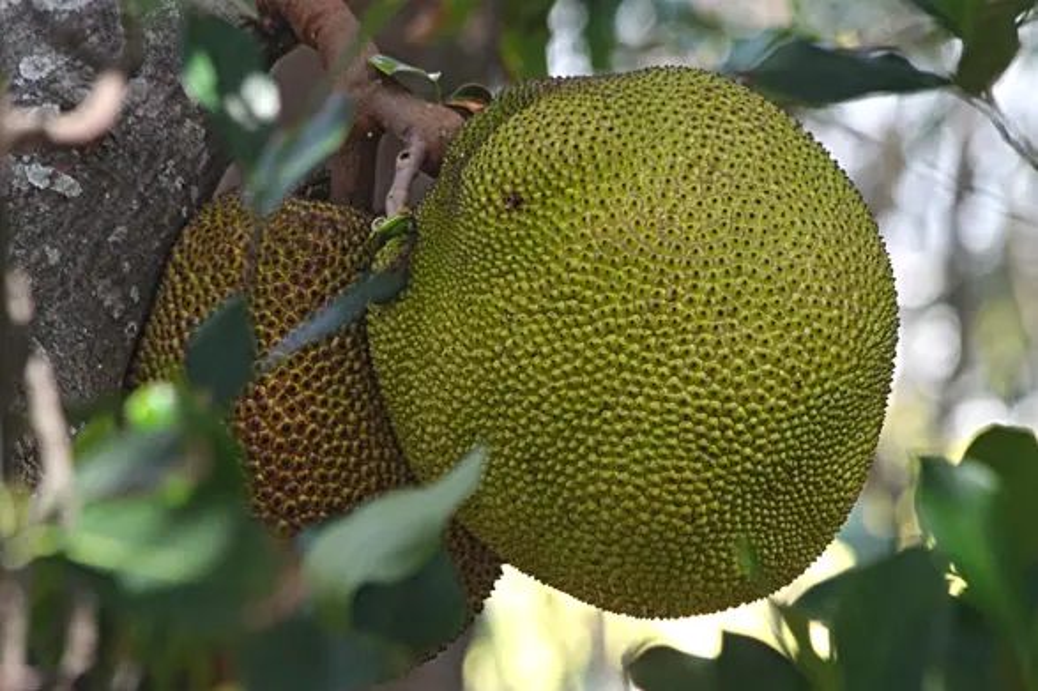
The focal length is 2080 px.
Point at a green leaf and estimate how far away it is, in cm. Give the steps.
Pixel: (821, 71)
Endpoints: (725, 62), (950, 82)
Apparent size = sqrt((950 - 725)^2 + (82 - 62)^2) = 226 px
Physical size: about 12.8 cm
Depth = focal length * physical size / apparent size = 2080 * 12.8 / 226 = 117.8 cm
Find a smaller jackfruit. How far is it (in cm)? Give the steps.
Pixel: (312, 387)
Endpoints: (206, 207), (471, 617)
Apparent size = sqrt((471 - 206)^2 + (617 - 207)^2) = 488 px
Physical size: about 28.3 cm
Depth = focal length * physical size / apparent size = 2080 * 28.3 / 488 = 120.6 cm
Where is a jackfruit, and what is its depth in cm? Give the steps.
Pixel: (644, 338)
Endpoints: (570, 78), (724, 608)
Apparent size = sqrt((724 - 570)^2 + (608 - 78)^2) = 552 px
Physical size: about 29.9 cm
Depth = focal length * physical size / apparent size = 2080 * 29.9 / 552 = 112.7 cm
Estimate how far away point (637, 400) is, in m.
1.10
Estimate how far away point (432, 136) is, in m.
1.27
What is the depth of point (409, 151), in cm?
124.8
